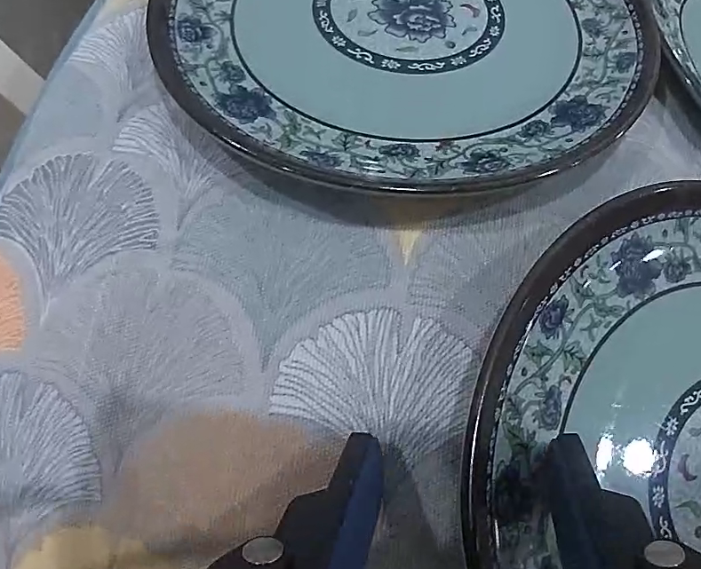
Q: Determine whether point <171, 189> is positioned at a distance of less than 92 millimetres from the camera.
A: No
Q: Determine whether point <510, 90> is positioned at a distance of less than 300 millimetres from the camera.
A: Yes
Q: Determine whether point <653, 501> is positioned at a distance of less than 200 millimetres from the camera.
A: Yes
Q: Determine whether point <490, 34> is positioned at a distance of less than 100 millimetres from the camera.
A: No
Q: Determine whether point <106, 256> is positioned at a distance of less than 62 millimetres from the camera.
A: No
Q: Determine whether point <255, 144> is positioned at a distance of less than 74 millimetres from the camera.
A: No
